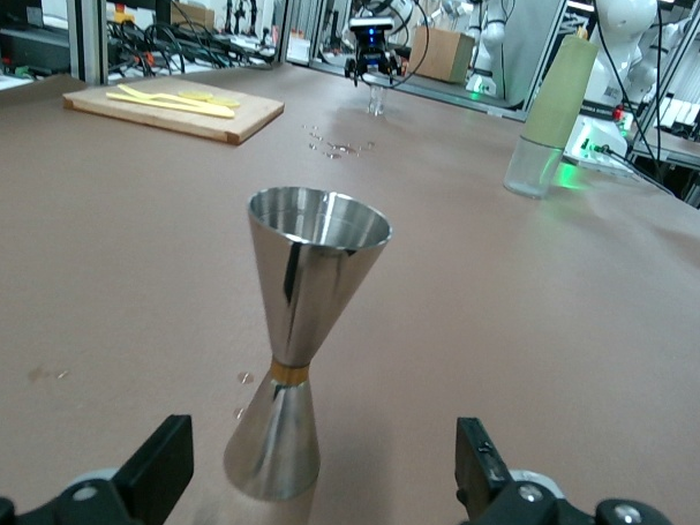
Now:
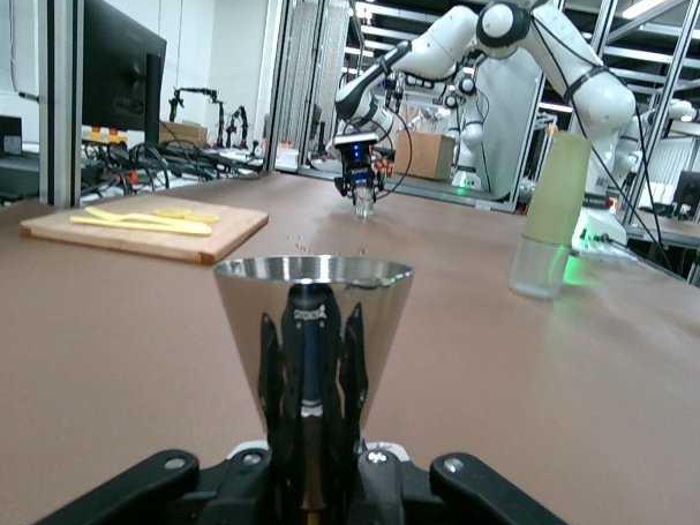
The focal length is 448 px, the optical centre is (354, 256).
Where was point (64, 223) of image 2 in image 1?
[101, 98]
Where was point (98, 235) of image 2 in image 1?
[134, 111]
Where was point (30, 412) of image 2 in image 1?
[119, 235]
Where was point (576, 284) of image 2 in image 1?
[567, 187]
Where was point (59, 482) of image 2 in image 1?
[153, 276]
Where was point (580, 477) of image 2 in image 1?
[527, 312]
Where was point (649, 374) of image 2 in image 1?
[607, 258]
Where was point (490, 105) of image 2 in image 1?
[516, 2]
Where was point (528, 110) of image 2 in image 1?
[555, 9]
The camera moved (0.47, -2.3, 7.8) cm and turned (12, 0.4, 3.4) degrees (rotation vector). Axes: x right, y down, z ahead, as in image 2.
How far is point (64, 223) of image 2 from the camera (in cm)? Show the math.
In image 1: (101, 98)
Lens distortion: small
Corrected for the turn = (101, 98) rotated by (-12, -0.4, -3.4) degrees = (103, 212)
Disparity in x = 103 - 64 = 39 px
Pixels from centre = 103 - 354 = -251 px
Depth = (focal length · move right - pixels from centre · move ahead) / disparity = (448 · 0.47 - (-251) · 7.8) / 39 = (210.56 - (-1957.8)) / 39 = 2168.36 / 39 = 55.6 cm
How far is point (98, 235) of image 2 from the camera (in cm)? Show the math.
In image 1: (134, 111)
Lens distortion: small
Corrected for the turn = (134, 111) rotated by (-12, -0.4, -3.4) degrees = (134, 222)
Disparity in x = 134 - 98 = 36 px
Pixels from centre = 134 - 354 = -220 px
Depth = (focal length · move right - pixels from centre · move ahead) / disparity = (448 · 0.47 - (-220) · 7.8) / 36 = (210.56 - (-1716)) / 36 = 1926.56 / 36 = 53.5 cm
